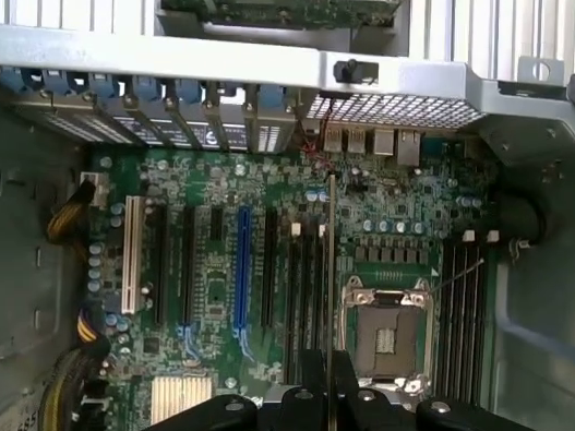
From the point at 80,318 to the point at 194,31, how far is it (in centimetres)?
22.9

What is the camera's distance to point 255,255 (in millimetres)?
331

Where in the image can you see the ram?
(321, 282)

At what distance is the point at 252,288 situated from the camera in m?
0.330

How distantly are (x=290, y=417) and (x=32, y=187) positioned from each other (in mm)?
229

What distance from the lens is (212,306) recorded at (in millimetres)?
329

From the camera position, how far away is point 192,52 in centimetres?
18.1

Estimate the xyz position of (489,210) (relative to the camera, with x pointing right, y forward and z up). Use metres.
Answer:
(0.165, 0.348, 0.004)

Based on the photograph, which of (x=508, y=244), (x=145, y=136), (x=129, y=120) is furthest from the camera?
(x=508, y=244)

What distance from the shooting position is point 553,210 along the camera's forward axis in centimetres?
28.7

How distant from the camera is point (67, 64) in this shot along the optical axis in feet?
0.578

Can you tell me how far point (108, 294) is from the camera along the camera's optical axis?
0.318 metres

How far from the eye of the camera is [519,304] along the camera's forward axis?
0.321 metres

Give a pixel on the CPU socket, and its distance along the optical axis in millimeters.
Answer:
[386,331], 337 millimeters

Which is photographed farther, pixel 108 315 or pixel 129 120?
pixel 108 315

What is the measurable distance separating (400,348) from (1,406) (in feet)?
0.881

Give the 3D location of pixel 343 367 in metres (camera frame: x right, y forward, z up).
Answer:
(0.017, 0.130, -0.047)

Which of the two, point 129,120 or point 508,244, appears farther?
point 508,244

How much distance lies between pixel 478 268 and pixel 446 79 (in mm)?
203
